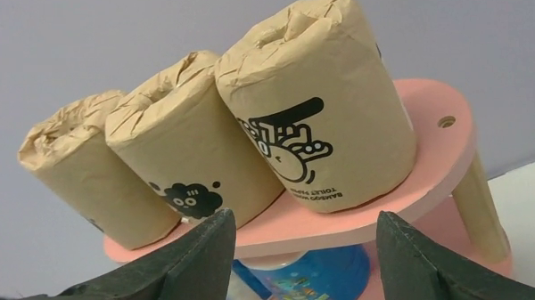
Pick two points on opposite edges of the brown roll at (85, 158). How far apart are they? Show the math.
Actual span: about 14.1 cm
Edge pixels: (62, 108), (125, 247)
Span in the image = sqrt((125 - 62)^2 + (247 - 108)^2) = 153 px
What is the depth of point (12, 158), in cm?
63.1
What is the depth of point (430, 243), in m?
0.11
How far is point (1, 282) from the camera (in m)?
0.82
